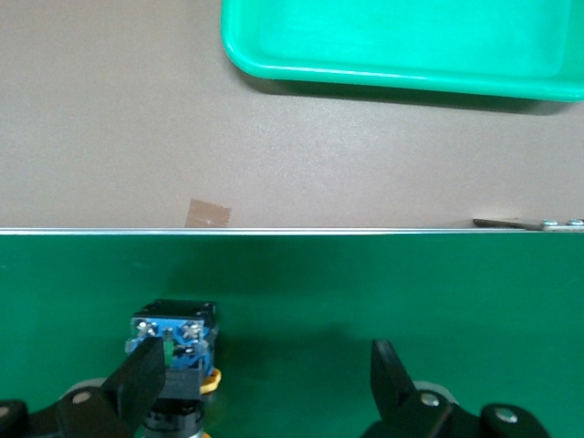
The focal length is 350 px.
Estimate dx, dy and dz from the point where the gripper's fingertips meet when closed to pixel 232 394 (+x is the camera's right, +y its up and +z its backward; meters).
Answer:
(-0.023, -0.034, -0.025)

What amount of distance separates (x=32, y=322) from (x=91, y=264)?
4.6 cm

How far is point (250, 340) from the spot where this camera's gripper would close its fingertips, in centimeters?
2.7

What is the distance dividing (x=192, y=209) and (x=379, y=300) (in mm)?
144

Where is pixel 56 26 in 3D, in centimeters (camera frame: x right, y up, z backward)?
(-16.4, 13.4, -24.1)

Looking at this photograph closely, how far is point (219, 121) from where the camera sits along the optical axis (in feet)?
0.81

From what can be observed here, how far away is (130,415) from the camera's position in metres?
0.12

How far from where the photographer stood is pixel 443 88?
0.728 ft

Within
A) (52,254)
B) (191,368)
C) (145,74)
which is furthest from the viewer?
(145,74)

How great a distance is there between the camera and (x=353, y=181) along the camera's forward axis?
25.0 centimetres

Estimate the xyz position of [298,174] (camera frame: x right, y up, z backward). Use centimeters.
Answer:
(0.3, 3.2, -24.9)

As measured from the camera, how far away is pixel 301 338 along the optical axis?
18.7 cm

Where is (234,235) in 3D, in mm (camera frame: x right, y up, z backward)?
(-31, -8, -183)

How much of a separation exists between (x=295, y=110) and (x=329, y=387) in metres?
0.18

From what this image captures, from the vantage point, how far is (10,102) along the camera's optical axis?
0.804 feet

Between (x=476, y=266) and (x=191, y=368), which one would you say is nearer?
(x=191, y=368)

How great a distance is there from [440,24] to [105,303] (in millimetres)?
275

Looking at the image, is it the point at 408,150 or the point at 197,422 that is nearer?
the point at 197,422

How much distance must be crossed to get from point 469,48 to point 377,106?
0.245ft

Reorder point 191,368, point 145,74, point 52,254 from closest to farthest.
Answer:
point 191,368 < point 52,254 < point 145,74

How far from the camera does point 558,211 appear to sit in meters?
0.25

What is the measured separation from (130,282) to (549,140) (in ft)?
0.95

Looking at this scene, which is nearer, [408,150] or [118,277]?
[118,277]

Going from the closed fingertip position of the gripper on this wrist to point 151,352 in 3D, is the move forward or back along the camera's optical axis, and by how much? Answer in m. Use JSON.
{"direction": "back", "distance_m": 0.027}

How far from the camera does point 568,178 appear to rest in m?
0.25

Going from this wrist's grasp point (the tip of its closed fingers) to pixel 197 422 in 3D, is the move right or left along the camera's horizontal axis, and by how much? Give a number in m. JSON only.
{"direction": "left", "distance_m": 0.033}

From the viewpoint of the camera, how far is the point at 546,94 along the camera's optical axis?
0.728 feet
